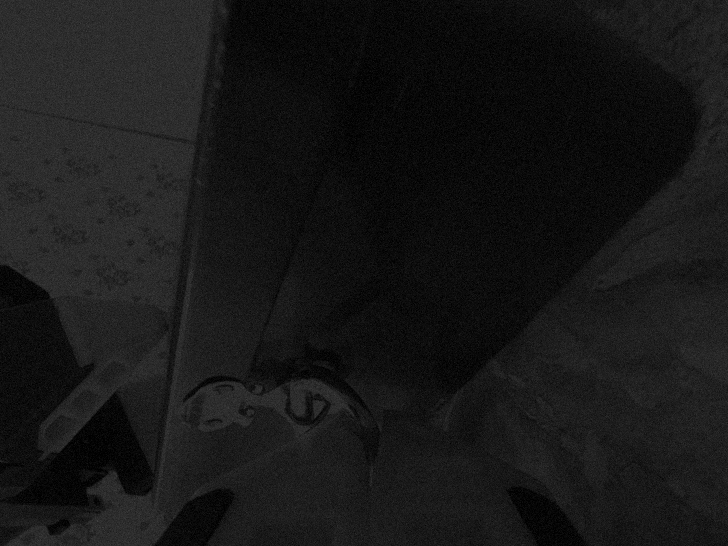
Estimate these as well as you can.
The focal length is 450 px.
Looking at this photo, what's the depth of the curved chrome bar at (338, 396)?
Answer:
It's roughly 8.5 cm from the lens.
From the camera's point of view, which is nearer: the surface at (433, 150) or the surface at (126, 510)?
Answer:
Closer: the surface at (433, 150)
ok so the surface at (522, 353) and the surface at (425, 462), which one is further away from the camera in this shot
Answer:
That would be the surface at (522, 353).
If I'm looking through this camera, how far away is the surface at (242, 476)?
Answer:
The camera is 6.8 cm from the surface at (242, 476).
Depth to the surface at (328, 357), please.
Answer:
The surface at (328, 357) sits about 9.5 cm away.
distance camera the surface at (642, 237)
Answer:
Looks like 7.9 cm.
